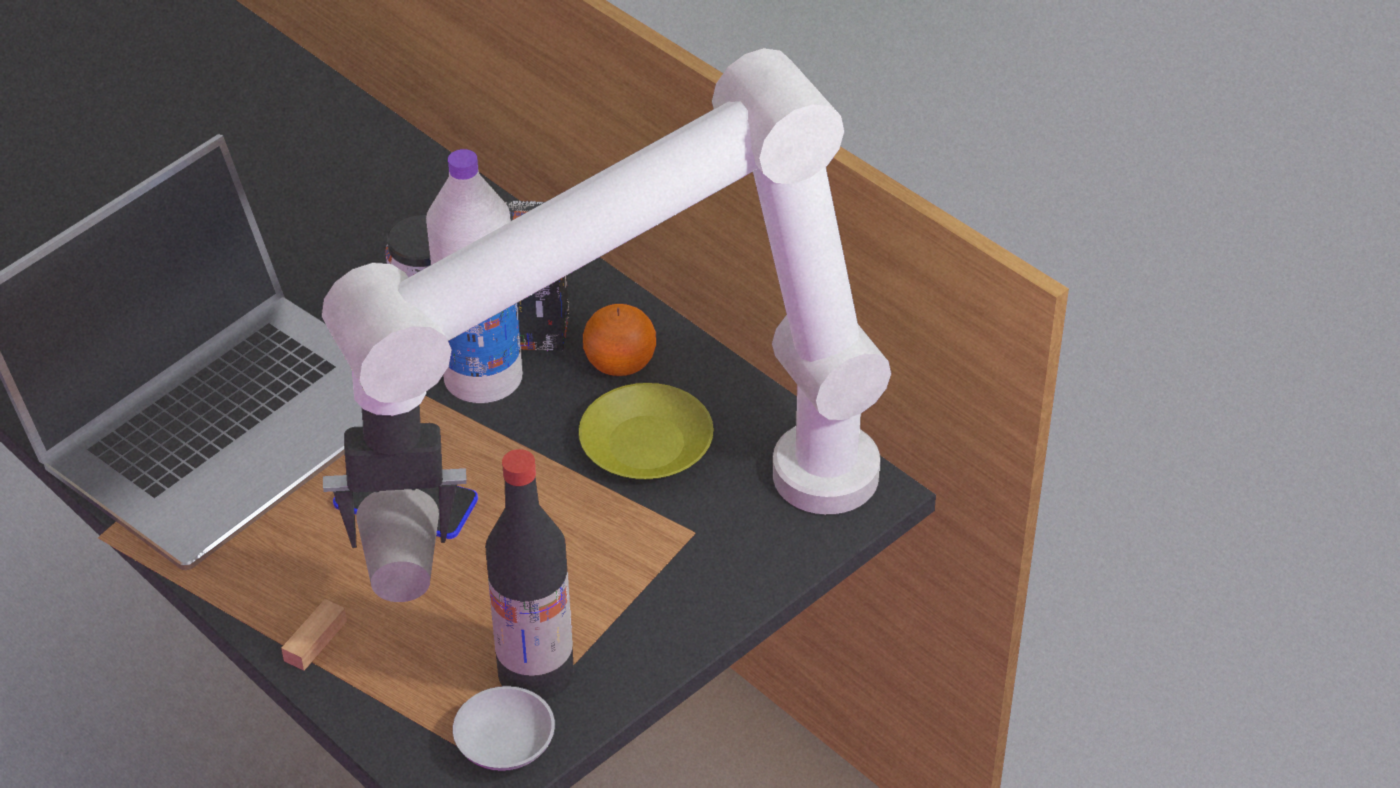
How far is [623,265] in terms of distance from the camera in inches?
123.35

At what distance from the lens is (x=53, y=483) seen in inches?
102.25

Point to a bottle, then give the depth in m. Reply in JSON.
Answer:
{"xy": [529, 587], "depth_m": 2.252}

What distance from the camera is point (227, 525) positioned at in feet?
8.279

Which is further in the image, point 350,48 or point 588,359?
point 350,48

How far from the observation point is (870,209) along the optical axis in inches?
105.18

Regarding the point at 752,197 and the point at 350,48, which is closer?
the point at 752,197

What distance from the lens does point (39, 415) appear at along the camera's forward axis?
2.573 metres

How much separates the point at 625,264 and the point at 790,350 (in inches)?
28.26

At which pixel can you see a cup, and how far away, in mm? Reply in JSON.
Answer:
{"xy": [398, 542], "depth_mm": 2302}

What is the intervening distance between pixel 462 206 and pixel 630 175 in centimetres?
38.6

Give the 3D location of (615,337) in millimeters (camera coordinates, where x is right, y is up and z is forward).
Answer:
(-93, 62, 2646)

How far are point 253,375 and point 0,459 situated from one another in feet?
4.146

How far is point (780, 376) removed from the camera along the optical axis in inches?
117.50

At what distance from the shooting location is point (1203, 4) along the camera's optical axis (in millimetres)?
4641

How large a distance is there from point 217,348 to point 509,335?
0.349 metres

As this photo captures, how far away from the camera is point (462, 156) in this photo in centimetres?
248.5

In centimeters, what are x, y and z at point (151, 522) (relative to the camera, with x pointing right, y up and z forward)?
(-57.6, -13.5, 252.7)

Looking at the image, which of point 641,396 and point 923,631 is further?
point 923,631
